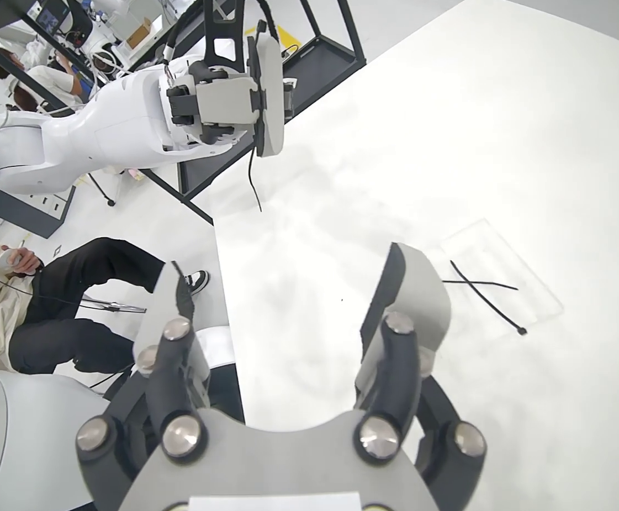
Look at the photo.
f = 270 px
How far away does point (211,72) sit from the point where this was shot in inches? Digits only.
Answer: 5.7
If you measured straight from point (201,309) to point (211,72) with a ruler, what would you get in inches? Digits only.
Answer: 44.7
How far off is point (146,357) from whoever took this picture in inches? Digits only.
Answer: 3.0
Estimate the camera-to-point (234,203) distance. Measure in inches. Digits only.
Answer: 18.5
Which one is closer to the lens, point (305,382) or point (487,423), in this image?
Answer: point (487,423)
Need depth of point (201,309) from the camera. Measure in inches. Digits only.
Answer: 44.6
